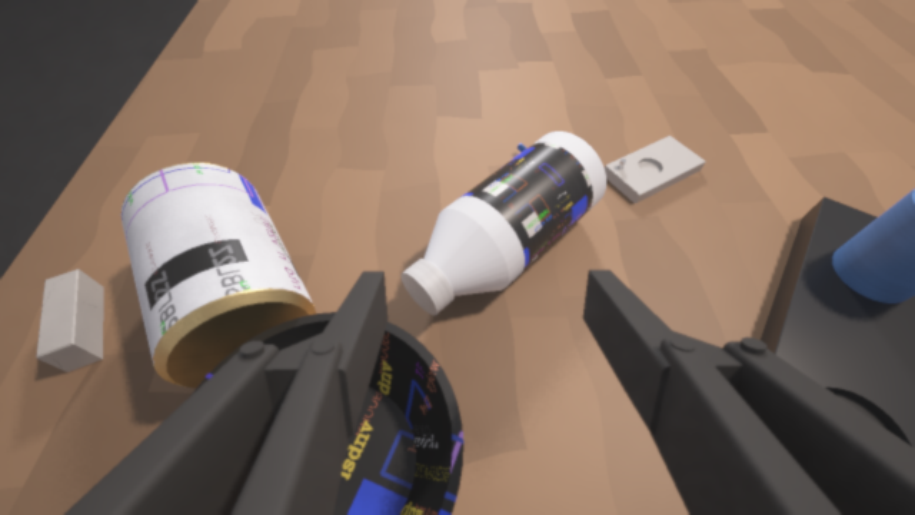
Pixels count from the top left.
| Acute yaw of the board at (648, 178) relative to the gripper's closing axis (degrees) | 30 |
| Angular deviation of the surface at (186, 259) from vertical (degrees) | 87 |
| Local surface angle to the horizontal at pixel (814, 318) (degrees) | 0 |
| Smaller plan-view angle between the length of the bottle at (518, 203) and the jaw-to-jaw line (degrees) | 44 |
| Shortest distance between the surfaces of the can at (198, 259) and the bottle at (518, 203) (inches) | 2 |
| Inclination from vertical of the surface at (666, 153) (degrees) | 90 |
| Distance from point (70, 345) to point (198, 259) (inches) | 4 |
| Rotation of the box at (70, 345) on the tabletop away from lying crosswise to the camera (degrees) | 64 |
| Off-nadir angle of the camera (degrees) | 35 |
